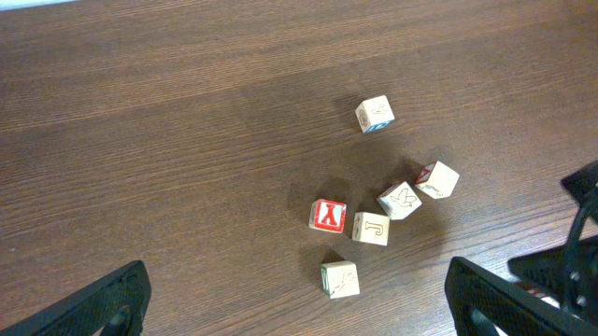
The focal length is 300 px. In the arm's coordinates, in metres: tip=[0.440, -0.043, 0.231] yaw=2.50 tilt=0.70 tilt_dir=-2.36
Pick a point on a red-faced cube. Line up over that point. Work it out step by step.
Red-faced cube: pixel (329, 210)
Spot straight below the gripper: (272, 250)
Offset right in the image ~ 0.056 m
Offset up in the image ~ 0.040 m
Image right, in the arm's axes = (cos(yaw), sin(yaw)) = (cos(2.50), sin(2.50)) = (-0.801, 0.598)
Image up, in the arm's axes = (-sin(yaw), cos(yaw)) = (-0.598, -0.801)
Move = offset right * image right + offset up * image up = 0.056 * (-0.801, 0.598) + 0.040 * (-0.598, -0.801) = (-0.069, 0.001) m
Target = tip + move = (0.440, -0.043) + (-0.069, 0.001) = (0.371, -0.042) m
Distance to move = sqrt((-0.069)**2 + 0.001**2) = 0.069 m
Lined up already (within 0.02 m)? 0.069 >= 0.02, so no
